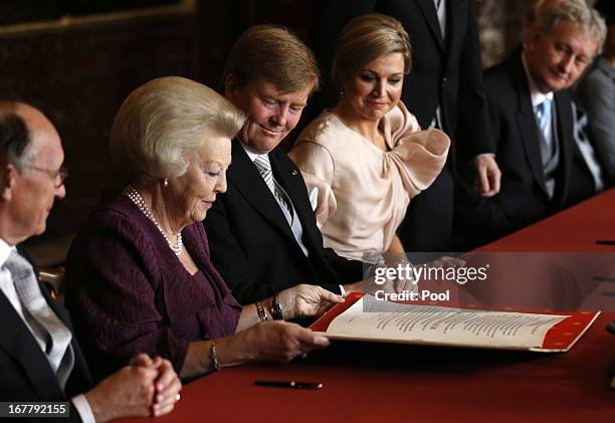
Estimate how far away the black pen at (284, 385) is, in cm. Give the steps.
Edge pixels: (253, 383), (323, 386)
Physical size across the line of sight ≈ 14.0 cm
Apparent size = √((323 − 253)² + (386 − 383)²) = 70 px
Focal length ≈ 1130 px
Depth = focal length × physical size ÷ apparent size = 1130 × 14.0 ÷ 70 = 226.0 cm
